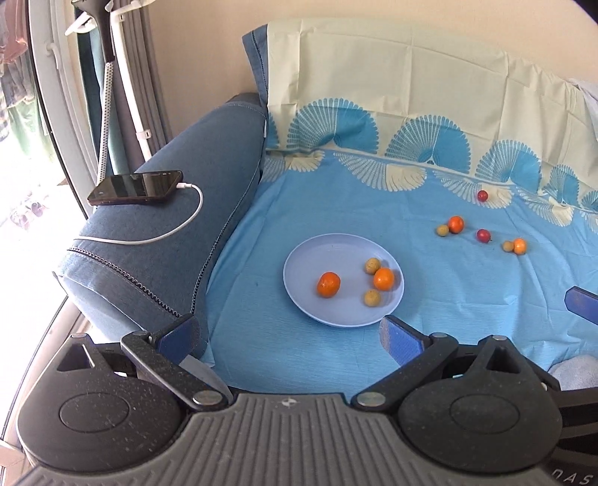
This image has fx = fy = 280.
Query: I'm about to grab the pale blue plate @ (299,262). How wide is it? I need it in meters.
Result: 0.197 m
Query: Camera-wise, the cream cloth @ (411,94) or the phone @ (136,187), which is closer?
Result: The phone sits closer.
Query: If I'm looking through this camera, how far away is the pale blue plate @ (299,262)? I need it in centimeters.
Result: Maybe 46.9 cm.
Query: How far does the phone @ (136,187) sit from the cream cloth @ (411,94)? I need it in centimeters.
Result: It comes to 69.6 cm.
